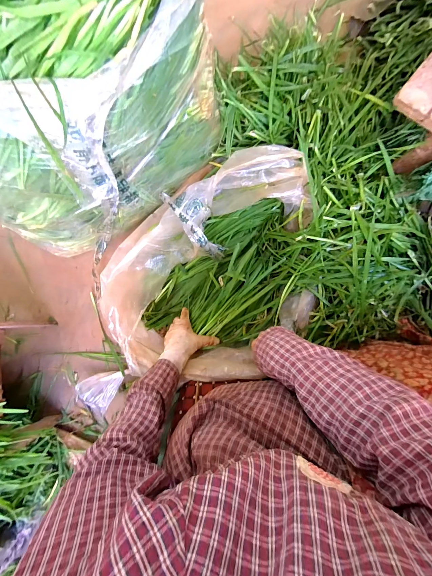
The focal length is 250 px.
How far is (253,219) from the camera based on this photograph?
0.582m

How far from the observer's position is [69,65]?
0.271 metres

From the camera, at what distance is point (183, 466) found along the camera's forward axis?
0.340 meters

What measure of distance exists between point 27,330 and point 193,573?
790 mm

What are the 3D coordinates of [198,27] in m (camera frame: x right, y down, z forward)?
(-0.023, -0.342, 0.324)

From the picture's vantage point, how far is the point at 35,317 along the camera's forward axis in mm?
723

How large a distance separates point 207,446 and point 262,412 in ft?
0.276

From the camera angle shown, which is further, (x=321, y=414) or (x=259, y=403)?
(x=259, y=403)

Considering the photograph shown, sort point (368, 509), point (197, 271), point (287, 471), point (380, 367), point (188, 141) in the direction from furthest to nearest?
point (197, 271)
point (188, 141)
point (380, 367)
point (287, 471)
point (368, 509)

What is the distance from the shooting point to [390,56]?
1.823 ft

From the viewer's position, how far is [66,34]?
0.240 m

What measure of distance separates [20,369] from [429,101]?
102.4cm

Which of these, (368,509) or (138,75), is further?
(138,75)

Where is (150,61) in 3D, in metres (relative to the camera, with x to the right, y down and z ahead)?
(-0.077, -0.268, 0.293)

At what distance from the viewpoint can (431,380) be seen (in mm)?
320

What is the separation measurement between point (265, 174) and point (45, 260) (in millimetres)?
650

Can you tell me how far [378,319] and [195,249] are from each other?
16.52 inches

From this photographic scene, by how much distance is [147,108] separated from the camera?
34.2cm

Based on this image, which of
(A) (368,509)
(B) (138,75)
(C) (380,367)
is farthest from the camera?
(C) (380,367)

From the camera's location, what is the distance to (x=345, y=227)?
0.517 meters

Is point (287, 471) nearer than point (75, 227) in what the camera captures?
Yes

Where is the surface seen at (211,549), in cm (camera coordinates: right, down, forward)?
(-0.3, 16.3, 15.4)

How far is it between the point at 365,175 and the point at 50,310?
87.6 cm
